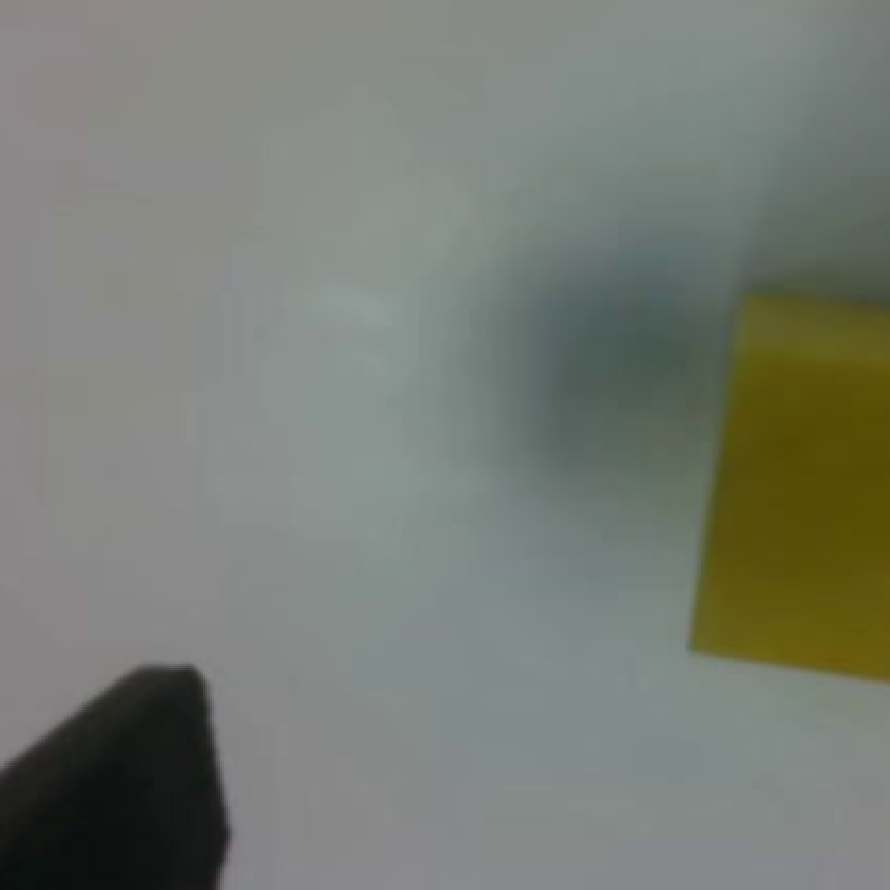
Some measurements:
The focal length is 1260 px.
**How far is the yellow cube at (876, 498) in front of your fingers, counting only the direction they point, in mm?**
It's 26 mm.

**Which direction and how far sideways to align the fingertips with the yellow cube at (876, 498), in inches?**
Estimate: 1.1 in to the right.

